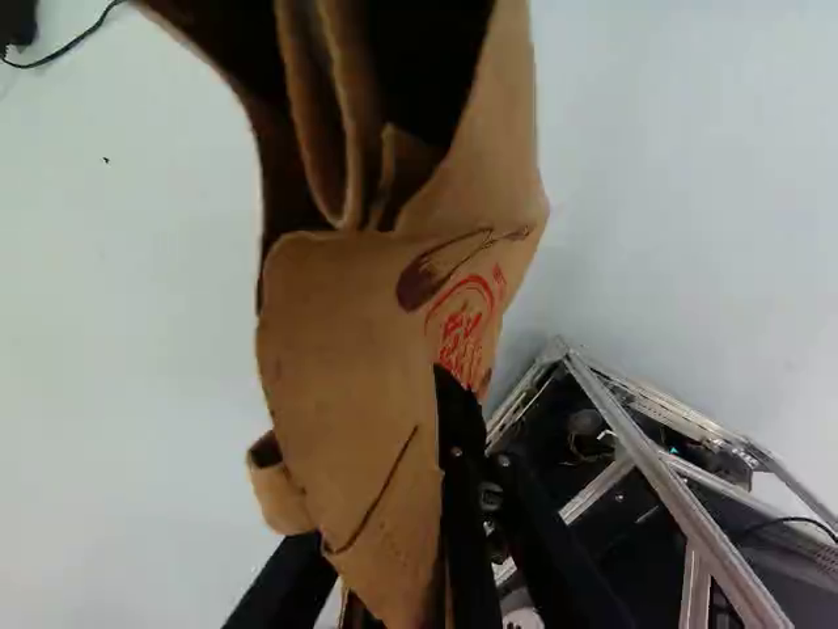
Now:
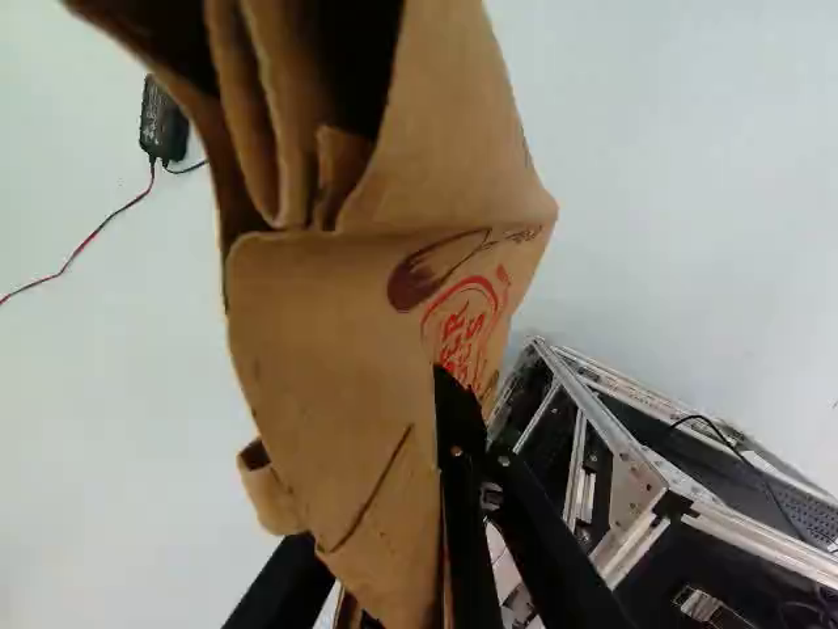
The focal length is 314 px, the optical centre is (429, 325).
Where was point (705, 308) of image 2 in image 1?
[762, 314]
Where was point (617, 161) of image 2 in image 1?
[710, 105]
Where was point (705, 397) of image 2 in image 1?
[731, 410]
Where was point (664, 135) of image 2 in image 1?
[777, 76]
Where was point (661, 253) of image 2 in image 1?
[734, 243]
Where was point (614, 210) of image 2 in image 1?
[691, 177]
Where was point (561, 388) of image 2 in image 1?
[634, 468]
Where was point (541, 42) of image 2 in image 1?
out of view
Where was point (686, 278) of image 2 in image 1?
[753, 277]
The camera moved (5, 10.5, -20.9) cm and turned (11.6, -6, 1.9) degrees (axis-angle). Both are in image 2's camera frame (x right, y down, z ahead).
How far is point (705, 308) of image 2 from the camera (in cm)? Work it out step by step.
In image 1: (762, 314)
Lens distortion: too large to triangulate
Depth: about 70.9 cm
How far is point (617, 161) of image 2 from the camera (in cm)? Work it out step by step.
In image 1: (710, 105)
Lens distortion: too large to triangulate
Depth: about 67.1 cm
